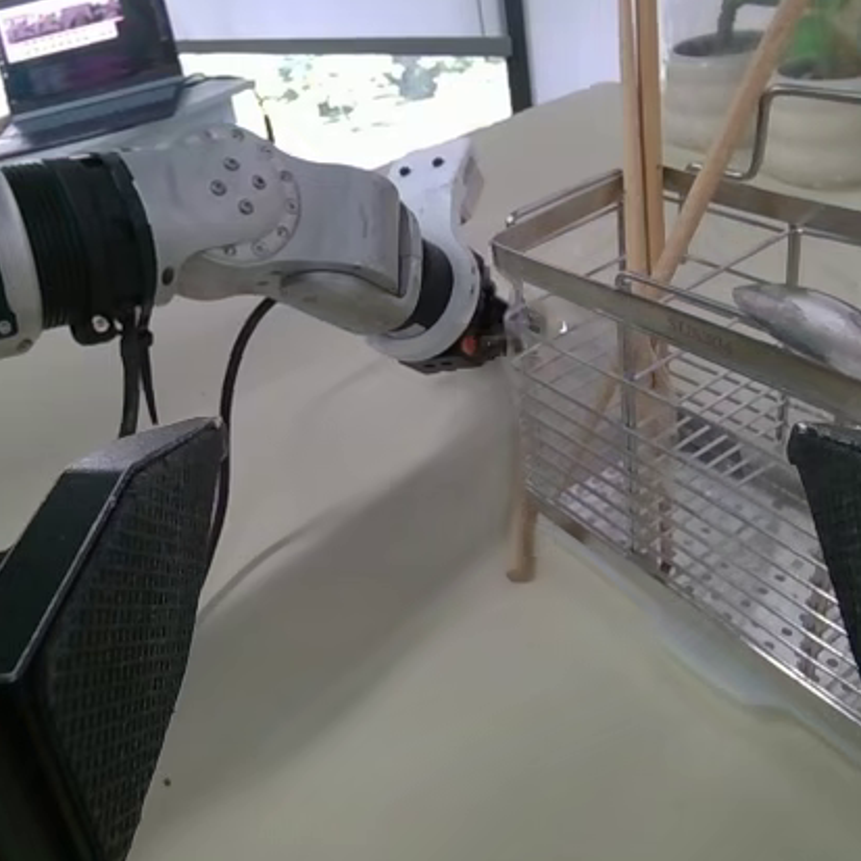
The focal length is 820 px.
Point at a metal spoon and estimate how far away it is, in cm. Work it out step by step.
Position in the image: (828, 332)
Opposite edges: (820, 361), (849, 303)
Size in pixels = √((849 − 820)² + (361 − 303)²) = 65 px
Physical size ≈ 1.6 cm
Distance = focal length × physical size ÷ size in pixels = 820 × 1.6 ÷ 65 = 20.2 cm
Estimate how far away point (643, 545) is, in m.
0.325
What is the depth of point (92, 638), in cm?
6.6
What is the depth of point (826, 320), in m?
0.200
